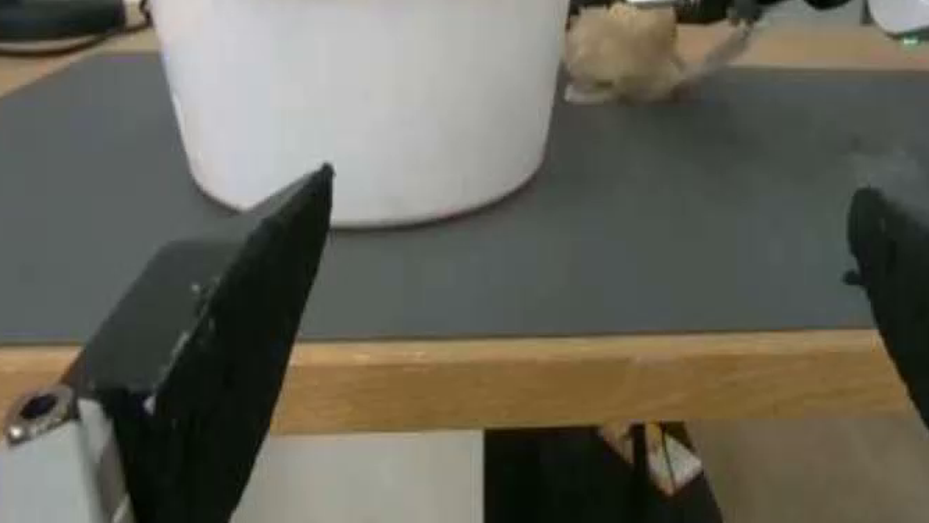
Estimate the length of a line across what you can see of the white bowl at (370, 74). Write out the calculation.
Actual size: about 18.1 cm
Endpoints: (167, 74), (556, 74)
Size in the image = 556 - 167 = 389 px
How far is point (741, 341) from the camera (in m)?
0.261
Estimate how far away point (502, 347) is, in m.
0.253
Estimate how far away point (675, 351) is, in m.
0.256
